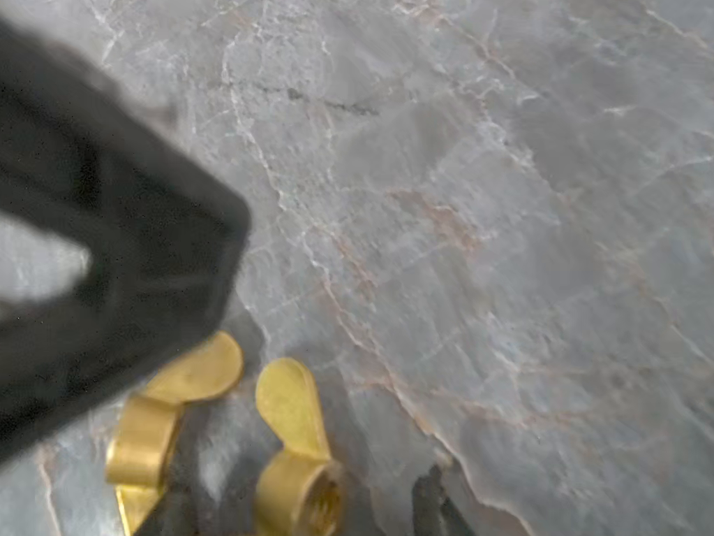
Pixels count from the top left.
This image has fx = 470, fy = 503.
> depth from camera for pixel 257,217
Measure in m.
0.126 m
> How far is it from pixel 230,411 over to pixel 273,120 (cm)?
7.7 cm
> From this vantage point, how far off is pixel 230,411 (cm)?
11.1 cm
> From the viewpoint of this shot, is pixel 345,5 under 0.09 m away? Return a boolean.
False
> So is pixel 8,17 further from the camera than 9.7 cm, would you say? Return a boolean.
True
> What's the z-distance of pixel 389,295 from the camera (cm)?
11.9 cm
